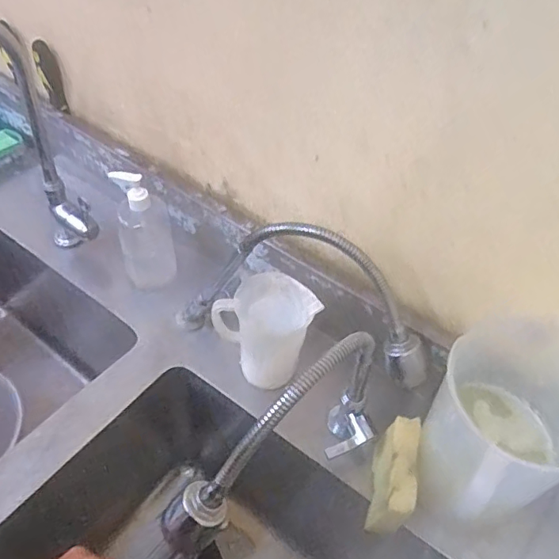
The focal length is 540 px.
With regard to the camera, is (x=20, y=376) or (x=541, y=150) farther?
(x=20, y=376)

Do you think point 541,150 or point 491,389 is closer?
point 541,150

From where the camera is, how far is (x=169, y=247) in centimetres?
77.5

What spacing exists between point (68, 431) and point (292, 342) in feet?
0.942

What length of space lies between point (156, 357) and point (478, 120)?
476 millimetres

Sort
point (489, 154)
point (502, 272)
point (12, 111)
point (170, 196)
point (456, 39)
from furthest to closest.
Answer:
1. point (12, 111)
2. point (170, 196)
3. point (502, 272)
4. point (489, 154)
5. point (456, 39)

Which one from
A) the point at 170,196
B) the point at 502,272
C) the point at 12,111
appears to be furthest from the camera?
the point at 12,111

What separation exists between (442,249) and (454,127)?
12.5 cm

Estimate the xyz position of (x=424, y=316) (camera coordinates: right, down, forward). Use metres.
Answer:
(0.161, 0.041, 0.607)

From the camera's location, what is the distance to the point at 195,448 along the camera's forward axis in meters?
0.804

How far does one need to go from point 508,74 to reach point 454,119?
0.189 feet

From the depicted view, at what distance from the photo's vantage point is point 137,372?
0.701 meters

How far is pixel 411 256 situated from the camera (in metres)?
0.585

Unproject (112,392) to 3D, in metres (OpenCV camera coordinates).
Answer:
(-0.210, 0.142, 0.685)

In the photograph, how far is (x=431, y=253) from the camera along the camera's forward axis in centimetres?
56.7

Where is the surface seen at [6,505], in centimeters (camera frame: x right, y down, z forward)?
(-29.4, 24.4, 58.8)

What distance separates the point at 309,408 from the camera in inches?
26.61

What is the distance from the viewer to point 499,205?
20.29 inches

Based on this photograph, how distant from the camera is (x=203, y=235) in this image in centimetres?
77.1

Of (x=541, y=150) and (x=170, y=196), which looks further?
(x=170, y=196)

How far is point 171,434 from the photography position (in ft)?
2.539

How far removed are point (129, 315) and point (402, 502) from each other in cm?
44.1

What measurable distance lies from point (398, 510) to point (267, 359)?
0.237 m
